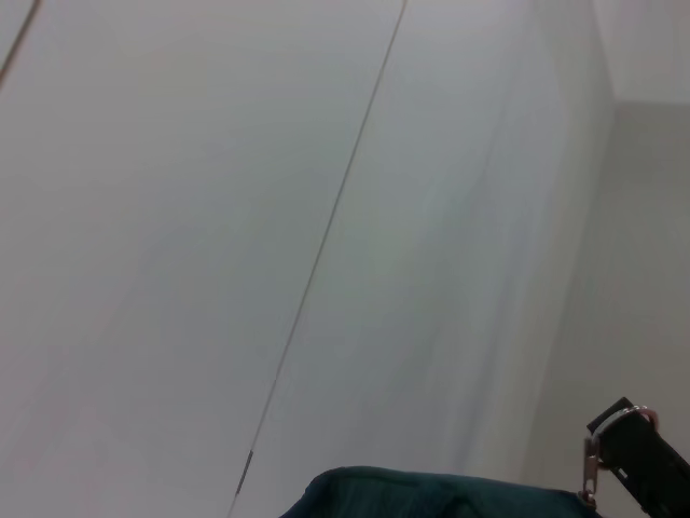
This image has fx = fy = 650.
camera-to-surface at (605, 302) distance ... 165.8 cm.
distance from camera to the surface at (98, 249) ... 46.9 cm.
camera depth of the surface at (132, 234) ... 49.2 cm.
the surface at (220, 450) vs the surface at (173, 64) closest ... The surface at (173, 64).
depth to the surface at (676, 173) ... 170.1 cm.
